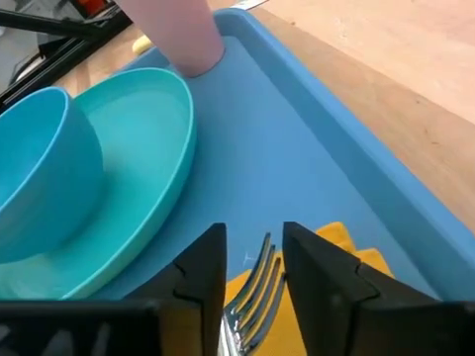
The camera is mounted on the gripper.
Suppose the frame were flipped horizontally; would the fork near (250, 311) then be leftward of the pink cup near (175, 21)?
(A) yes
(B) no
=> A
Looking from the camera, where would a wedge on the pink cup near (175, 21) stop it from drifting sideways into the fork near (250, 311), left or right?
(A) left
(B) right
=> B
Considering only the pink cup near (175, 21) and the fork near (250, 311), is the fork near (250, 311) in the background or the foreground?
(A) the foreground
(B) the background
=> A
